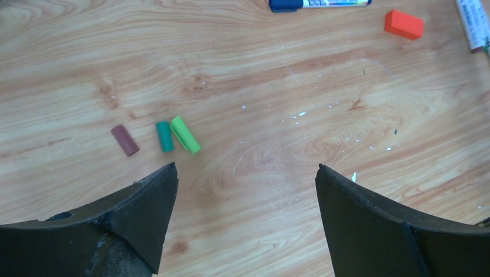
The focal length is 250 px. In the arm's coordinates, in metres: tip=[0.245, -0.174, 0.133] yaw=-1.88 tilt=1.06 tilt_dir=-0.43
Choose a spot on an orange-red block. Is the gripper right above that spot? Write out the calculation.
Orange-red block: at (404, 25)
Going straight down, the gripper lands at: (223, 173)
Offset right in the picture ≈ 0.231 m
Offset up in the picture ≈ 0.198 m
Picture right, in the arm's axes = (cos(yaw), sin(yaw)) = (cos(-1.88), sin(-1.88)) = (-0.304, -0.953)
Picture up, in the arm's axes = (-sin(yaw), cos(yaw)) = (0.953, -0.304)
Move = offset right × picture right + offset up × picture up = 0.231 × (-0.304, -0.953) + 0.198 × (0.953, -0.304) = (0.118, -0.280) m
Goal = tip + move = (0.245, -0.174) + (0.118, -0.280) = (0.363, -0.454) m
Length of the move = √(0.118² + (-0.280)²) = 0.304 m
Lined up (within 0.02 m)? 0.304 ≥ 0.02, so no
